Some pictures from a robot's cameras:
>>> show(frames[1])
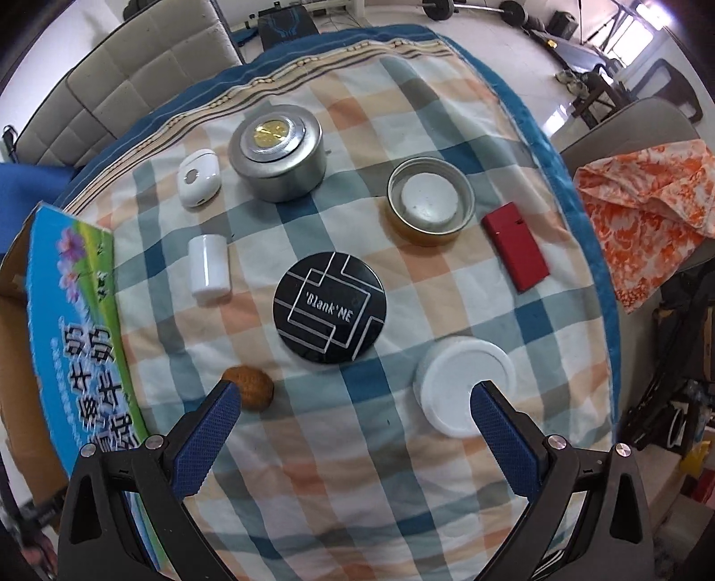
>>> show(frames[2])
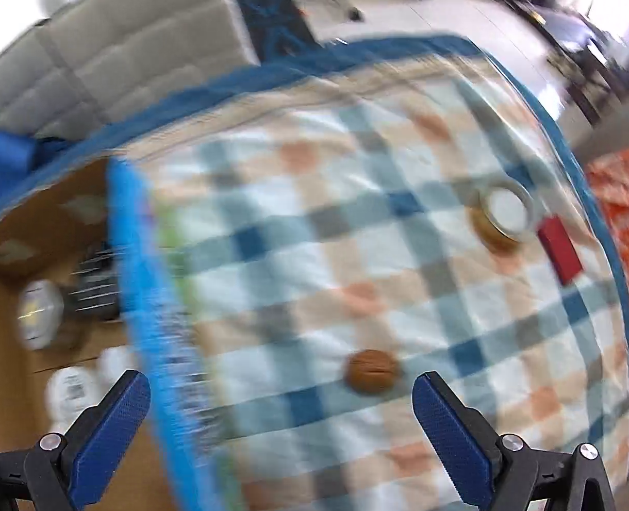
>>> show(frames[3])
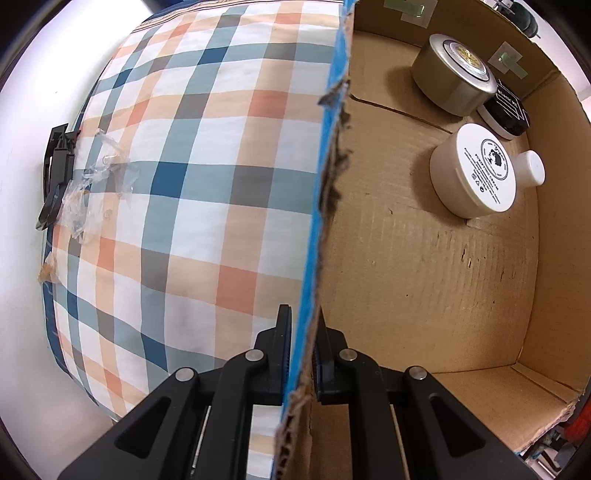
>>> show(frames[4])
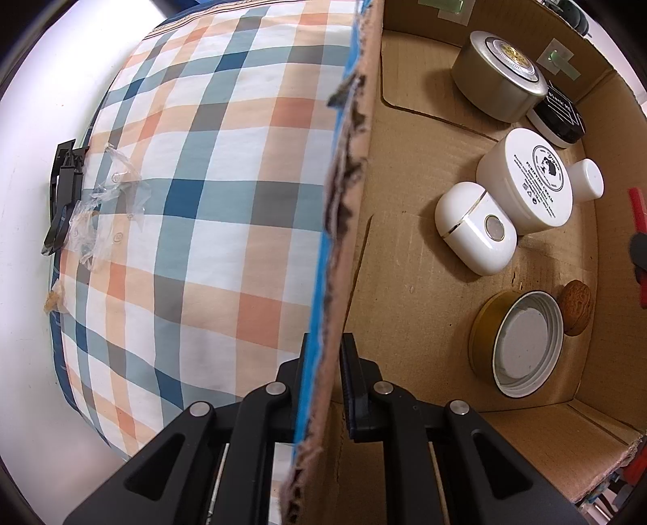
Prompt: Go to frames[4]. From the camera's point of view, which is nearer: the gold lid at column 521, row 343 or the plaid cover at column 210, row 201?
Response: The gold lid

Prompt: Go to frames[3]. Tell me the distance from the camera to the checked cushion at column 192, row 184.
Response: 0.164 meters

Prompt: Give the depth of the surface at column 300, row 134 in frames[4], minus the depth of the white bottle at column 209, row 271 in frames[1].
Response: -0.030 meters

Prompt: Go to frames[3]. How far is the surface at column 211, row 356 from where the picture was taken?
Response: 0.162 meters

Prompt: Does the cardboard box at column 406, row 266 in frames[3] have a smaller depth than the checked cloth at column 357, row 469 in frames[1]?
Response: Yes

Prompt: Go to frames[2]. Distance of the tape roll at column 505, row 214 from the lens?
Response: 0.269 meters

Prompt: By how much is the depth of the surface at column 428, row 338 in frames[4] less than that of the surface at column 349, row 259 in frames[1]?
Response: 0.045 meters

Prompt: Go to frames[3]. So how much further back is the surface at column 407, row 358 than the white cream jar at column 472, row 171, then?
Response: 0.034 meters

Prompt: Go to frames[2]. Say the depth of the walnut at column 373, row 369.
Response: 0.235 meters

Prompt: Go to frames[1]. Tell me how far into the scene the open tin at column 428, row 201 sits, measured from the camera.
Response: 0.189 meters

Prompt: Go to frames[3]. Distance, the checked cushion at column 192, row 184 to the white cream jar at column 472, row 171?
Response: 0.209 meters

